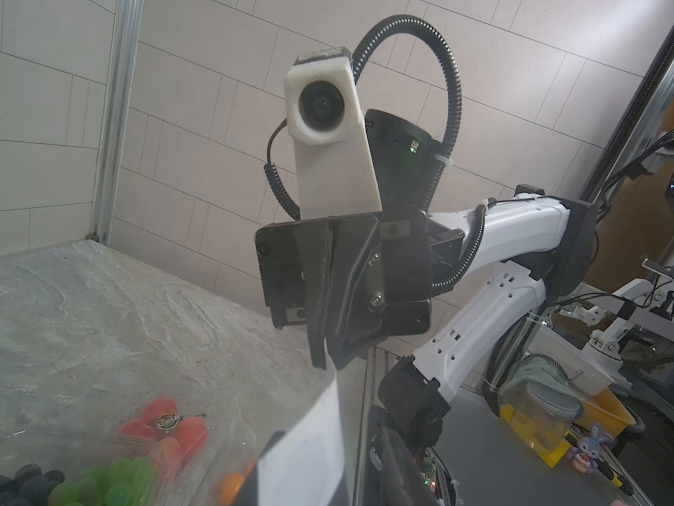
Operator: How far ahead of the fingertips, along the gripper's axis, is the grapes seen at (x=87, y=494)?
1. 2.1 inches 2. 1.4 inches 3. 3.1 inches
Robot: 3
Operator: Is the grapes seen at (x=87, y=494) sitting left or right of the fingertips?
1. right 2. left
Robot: 2
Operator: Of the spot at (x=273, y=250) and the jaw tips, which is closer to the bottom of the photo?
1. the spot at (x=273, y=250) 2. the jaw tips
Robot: 2
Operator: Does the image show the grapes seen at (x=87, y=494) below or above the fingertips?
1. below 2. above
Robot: 1
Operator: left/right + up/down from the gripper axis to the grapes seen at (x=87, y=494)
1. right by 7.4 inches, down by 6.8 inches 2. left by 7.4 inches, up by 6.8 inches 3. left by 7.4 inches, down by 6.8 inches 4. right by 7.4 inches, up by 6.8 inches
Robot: 3
